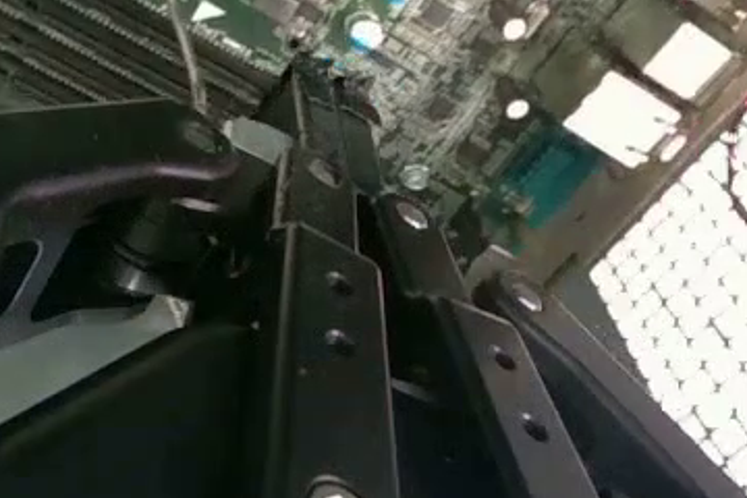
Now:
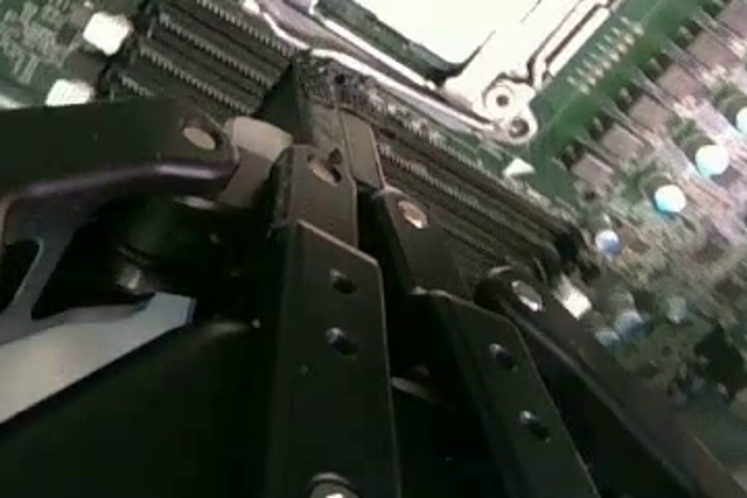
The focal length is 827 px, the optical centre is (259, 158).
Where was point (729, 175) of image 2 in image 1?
[439, 11]
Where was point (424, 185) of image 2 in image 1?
[107, 35]
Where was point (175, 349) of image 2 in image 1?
on the gripper
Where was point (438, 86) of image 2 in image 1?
out of view
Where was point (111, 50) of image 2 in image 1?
out of view
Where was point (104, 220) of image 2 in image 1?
on the gripper
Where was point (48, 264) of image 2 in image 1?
on the gripper
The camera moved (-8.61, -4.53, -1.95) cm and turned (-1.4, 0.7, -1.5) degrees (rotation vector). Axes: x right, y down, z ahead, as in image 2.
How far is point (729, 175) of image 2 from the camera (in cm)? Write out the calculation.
In image 1: (439, 11)
Lens distortion: small
Without the rotation = (439, 11) rotated by (1.4, -0.7, 1.5) degrees = (433, -5)
Disparity in x = 433 − 729 = -296 px
Pixels from centre = 433 − 259 = 174 px
Depth = (focal length × move right − pixels from centre × move ahead) / disparity = (827 × (-8.61) − 174 × (-1.95)) / (-296) = (-7120.47 − (-339.3)) / (-296) = -6781.17 / (-296) = 22.9 cm
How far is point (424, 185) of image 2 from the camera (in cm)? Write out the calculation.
In image 1: (107, 35)
Lens distortion: small
Without the rotation = (107, 35) rotated by (1.4, -0.7, 1.5) degrees = (99, 10)
Disparity in x = 99 − 424 = -325 px
Pixels from centre = 99 − 259 = -160 px
Depth = (focal length × move right − pixels from centre × move ahead) / disparity = (827 × (-8.61) − (-160) × (-1.95)) / (-325) = (-7120.47 − 312) / (-325) = -7432.47 / (-325) = 22.9 cm
